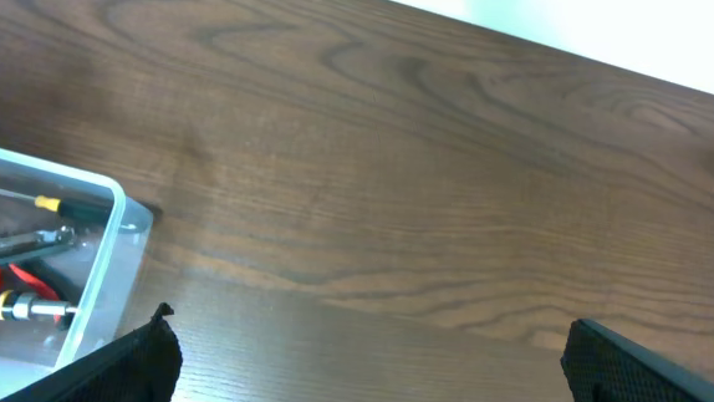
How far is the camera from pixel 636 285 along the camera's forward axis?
44.5cm

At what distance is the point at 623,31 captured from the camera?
17.40 inches

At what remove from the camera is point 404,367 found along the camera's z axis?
402 millimetres

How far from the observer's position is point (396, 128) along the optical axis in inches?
17.68

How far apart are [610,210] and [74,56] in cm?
61.2

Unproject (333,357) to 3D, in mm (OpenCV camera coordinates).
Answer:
(-22, 155, 397)

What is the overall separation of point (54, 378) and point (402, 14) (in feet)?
1.61

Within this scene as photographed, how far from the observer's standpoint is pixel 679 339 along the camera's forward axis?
438mm

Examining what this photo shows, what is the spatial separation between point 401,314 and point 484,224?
0.13 meters

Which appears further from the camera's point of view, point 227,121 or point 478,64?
point 478,64

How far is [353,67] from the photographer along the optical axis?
0.46 metres

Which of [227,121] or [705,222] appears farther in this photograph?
[705,222]

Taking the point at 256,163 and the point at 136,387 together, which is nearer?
the point at 136,387

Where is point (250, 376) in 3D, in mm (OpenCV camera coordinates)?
(-102, 168, 386)

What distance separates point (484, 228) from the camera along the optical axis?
438mm

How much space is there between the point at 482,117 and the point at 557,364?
0.28m

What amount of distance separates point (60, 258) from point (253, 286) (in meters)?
0.18

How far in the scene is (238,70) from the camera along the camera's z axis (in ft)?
1.45

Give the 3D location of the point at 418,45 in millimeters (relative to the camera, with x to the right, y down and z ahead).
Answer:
(72, -182, 471)

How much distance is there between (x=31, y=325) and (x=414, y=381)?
362 millimetres

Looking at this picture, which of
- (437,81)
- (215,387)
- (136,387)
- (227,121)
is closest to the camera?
(136,387)

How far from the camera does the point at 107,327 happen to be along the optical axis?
0.36 metres

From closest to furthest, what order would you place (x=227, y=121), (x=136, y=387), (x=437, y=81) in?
(x=136, y=387)
(x=227, y=121)
(x=437, y=81)
